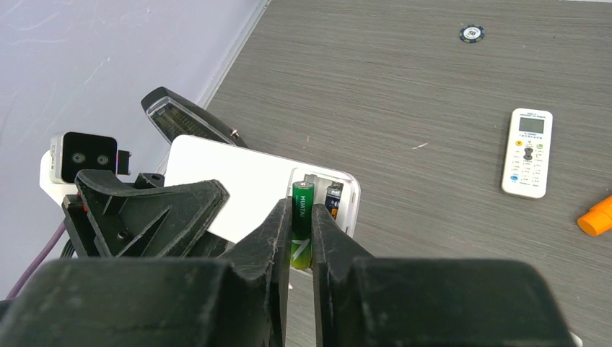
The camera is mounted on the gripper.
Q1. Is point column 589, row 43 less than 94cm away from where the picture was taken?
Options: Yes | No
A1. Yes

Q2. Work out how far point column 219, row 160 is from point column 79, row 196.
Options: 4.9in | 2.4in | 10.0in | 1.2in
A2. 4.9in

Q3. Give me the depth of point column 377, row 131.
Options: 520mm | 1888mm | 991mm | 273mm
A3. 520mm

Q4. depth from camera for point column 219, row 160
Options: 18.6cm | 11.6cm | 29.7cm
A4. 18.6cm

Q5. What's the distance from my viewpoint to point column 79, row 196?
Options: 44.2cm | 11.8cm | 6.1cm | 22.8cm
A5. 22.8cm

